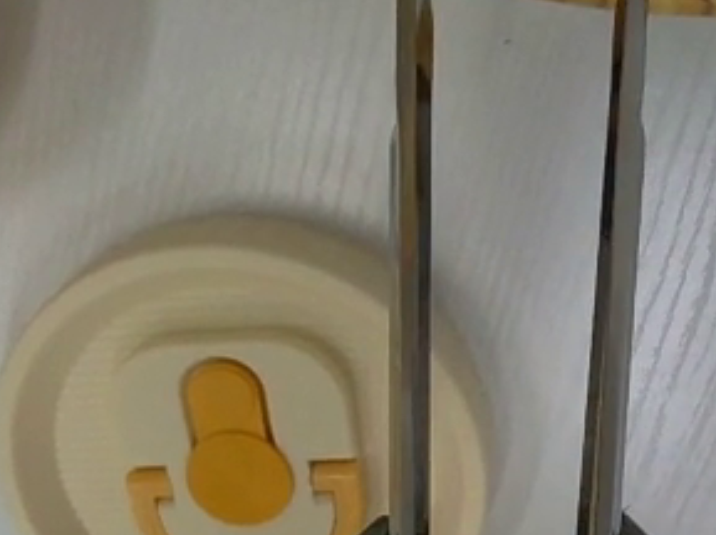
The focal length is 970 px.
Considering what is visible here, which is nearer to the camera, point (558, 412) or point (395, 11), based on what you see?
point (395, 11)

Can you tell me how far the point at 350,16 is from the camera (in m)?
0.210

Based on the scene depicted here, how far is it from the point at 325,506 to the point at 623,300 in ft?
0.278

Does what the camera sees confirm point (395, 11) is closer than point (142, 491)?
Yes

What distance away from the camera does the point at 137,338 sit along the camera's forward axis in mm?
226

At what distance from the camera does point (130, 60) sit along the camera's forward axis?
221mm

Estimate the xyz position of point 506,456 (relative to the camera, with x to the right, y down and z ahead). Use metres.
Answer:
(0.036, 0.047, 0.235)

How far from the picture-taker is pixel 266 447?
0.226 metres

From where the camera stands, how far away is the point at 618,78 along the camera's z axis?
20.2 centimetres

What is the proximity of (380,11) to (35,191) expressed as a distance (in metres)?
0.087

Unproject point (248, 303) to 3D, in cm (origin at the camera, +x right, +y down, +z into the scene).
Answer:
(-2.3, 0.8, 21.8)

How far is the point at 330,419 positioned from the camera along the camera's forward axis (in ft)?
0.730

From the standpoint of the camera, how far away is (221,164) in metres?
0.224

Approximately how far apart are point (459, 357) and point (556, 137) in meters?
0.054

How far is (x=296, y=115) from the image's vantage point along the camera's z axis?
0.717ft

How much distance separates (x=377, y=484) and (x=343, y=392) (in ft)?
0.082

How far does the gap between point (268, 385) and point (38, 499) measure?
67 mm

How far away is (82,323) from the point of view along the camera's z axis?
0.225m

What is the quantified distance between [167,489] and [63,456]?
2.6cm

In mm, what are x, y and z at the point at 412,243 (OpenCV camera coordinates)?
(12, -5, 219)
